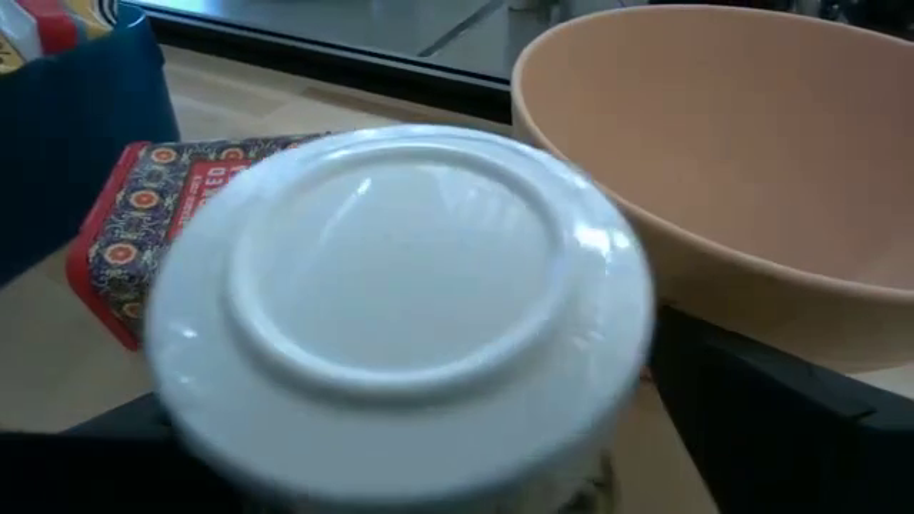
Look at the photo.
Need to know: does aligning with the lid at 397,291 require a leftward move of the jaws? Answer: yes
